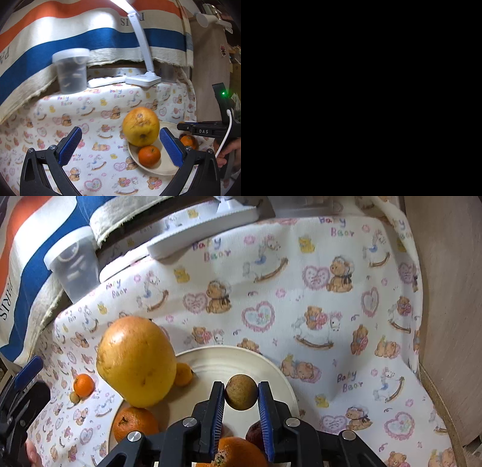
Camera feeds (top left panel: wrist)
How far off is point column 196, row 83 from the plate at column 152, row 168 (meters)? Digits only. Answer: 0.384
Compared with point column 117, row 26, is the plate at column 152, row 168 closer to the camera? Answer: yep
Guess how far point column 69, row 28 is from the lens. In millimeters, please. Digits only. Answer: 190
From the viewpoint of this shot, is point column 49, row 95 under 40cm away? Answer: yep
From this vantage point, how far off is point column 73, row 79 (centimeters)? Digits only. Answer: 19.8
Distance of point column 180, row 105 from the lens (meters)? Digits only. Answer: 0.311
